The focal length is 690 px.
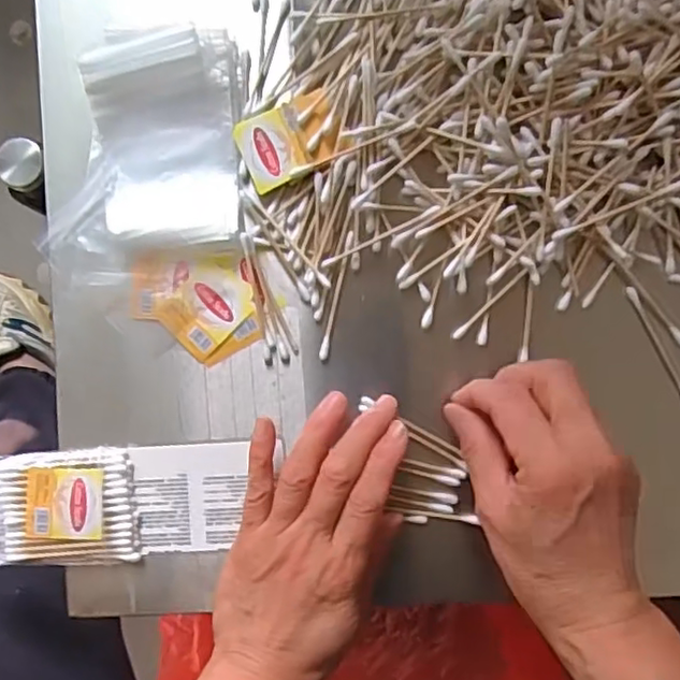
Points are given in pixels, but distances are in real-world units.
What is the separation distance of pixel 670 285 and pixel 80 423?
1.106 ft

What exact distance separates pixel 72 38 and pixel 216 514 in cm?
29.0

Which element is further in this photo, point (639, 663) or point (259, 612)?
point (259, 612)

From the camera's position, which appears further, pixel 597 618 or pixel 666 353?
pixel 666 353

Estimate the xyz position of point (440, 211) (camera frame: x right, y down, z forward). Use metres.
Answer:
(0.053, -0.068, 0.377)

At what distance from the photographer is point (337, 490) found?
0.350 m

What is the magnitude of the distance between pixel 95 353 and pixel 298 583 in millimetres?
175

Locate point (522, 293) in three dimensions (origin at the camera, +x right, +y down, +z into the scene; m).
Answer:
(0.099, -0.025, 0.390)

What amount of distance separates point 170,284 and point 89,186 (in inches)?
2.96

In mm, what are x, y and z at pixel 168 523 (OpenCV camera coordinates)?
(-98, 105, 385)

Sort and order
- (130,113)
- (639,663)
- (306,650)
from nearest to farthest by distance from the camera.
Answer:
(639,663) < (306,650) < (130,113)

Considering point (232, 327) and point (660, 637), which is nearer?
point (660, 637)

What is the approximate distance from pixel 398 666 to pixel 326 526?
0.486 m

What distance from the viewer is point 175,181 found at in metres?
0.385

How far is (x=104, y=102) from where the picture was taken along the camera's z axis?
38.0cm

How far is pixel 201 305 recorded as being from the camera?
0.389 metres

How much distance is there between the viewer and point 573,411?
0.325 m

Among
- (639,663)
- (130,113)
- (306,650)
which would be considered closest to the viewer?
(639,663)

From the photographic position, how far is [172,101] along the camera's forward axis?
383 mm

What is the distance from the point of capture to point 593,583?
308 mm

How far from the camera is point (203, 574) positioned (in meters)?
0.400

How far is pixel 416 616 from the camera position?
29.53 inches

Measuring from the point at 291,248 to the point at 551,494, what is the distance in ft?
0.603
